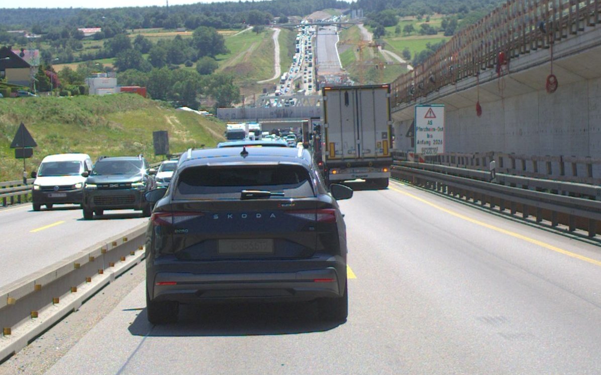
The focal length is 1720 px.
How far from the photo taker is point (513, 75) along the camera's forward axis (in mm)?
62827

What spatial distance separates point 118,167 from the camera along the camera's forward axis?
4910 cm

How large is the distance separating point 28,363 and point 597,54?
3387 centimetres

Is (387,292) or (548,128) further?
(548,128)

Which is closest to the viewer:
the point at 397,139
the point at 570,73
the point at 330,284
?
the point at 330,284

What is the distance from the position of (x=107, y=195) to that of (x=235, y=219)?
32.4 metres

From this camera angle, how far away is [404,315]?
16.4 metres

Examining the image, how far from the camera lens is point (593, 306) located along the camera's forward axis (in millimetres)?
17010

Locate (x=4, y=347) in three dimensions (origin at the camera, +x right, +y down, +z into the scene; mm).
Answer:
(-2194, 1180, 12761)

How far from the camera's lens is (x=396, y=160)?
215ft

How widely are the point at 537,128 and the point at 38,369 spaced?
173 feet

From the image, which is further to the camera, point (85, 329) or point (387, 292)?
point (387, 292)

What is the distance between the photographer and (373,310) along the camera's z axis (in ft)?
55.5

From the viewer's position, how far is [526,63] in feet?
192

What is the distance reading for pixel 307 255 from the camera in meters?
14.5

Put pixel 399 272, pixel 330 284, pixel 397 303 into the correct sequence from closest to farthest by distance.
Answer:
pixel 330 284, pixel 397 303, pixel 399 272

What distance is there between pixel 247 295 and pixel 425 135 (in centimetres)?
5631

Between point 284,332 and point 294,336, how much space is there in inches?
9.8

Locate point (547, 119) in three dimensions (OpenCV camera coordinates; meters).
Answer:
(8.79, -2.42, 61.38)

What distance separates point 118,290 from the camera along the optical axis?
20345 mm

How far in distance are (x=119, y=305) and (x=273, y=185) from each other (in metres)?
3.92

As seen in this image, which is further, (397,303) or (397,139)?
(397,139)

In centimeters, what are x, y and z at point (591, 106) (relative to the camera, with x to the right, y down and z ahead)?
(872, -243, 5166)
